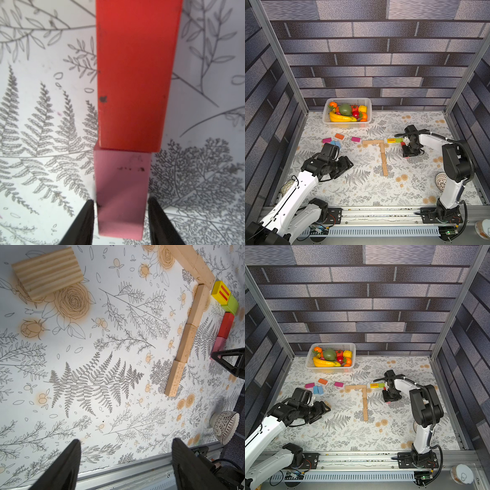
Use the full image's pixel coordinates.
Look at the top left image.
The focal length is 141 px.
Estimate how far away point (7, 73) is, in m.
0.079
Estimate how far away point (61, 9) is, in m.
0.066
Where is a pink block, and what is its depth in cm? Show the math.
Pixel: (122, 174)
Edges: (95, 190), (146, 196)
Size in pixels = √((146 - 95)² + (196 - 190)²) = 51 px
Actual size ≈ 2.9 cm
Distance = focal length × actual size / size in pixels = 141 × 2.9 / 51 = 8.0 cm
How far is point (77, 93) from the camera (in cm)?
7.9
